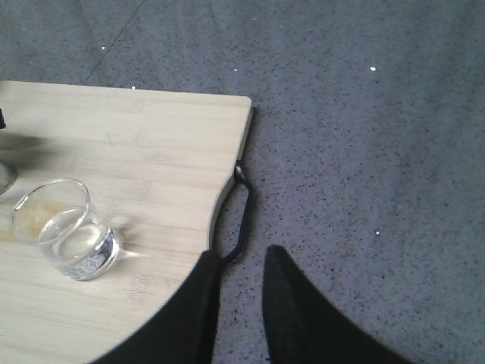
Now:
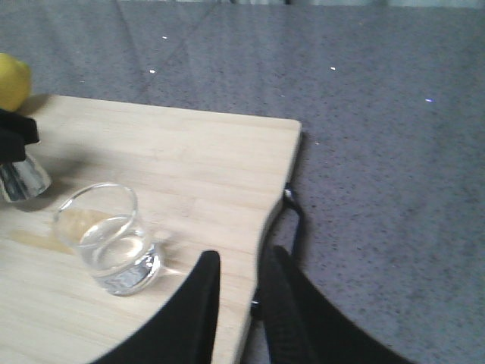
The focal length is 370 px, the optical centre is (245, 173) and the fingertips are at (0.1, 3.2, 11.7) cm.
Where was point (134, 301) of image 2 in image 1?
[96, 284]
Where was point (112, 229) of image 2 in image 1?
[69, 222]
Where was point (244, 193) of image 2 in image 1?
[197, 174]
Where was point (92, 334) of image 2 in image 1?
[60, 318]
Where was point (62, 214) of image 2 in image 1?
[18, 214]
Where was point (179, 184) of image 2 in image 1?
[135, 168]
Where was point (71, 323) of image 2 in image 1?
[39, 310]
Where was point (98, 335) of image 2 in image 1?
[66, 318]
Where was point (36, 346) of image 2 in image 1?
[9, 335]
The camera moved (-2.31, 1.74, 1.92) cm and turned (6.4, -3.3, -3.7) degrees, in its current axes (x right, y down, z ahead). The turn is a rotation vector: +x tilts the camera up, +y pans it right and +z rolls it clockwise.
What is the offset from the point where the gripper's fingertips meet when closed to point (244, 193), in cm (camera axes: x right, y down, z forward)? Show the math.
Match in image 1: (197, 174)
Lens distortion: small
With the camera's turn undone = (197, 174) rotated by (-6.4, 3.3, 3.7) degrees = (217, 213)
Disparity in x = 217 - 244 = -27 px
Pixels from centre = 217 - 245 = -28 px
Depth = (focal length * move right - pixels from centre * move ahead) / disparity = (370 * (-2.31) - (-28) * 1.92) / (-27) = (-854.7 - (-53.76)) / (-27) = -800.94 / (-27) = 29.7 cm
Right of the camera = (x - centre x) * depth / focal length = (244 - 245) * 29.7 / 370 = -0.1 cm
Down from the camera = (y - centre y) * depth / focal length = (193 - 173) * 29.7 / 370 = 1.6 cm
From the fingertips = (right, down, depth) - fingertips = (-0.1, 1.6, 29.7) - (0.1, 3.2, 11.7) = (-0.2, -1.6, 18.0) cm
Is that point where the fingertips would close? no
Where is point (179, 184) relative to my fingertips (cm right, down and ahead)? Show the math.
Match in image 1: (135, 168)
Lens distortion: small
With the camera's turn undone = (135, 168) rotated by (-6.4, 3.3, 3.7) degrees = (157, 203)
Disparity in x = 157 - 179 = -22 px
Pixels from centre = 157 - 245 = -88 px
Depth = (focal length * move right - pixels from centre * move ahead) / disparity = (370 * (-2.31) - (-88) * 1.92) / (-22) = (-854.7 - (-168.96)) / (-22) = -685.74 / (-22) = 31.2 cm
Right of the camera = (x - centre x) * depth / focal length = (179 - 245) * 31.2 / 370 = -5.6 cm
Down from the camera = (y - centre y) * depth / focal length = (184 - 173) * 31.2 / 370 = 0.9 cm
From the fingertips = (right, down, depth) - fingertips = (-5.6, 0.9, 31.2) - (0.1, 3.2, 11.7) = (-5.7, -2.3, 19.5) cm
Is that point where the fingertips would close? no
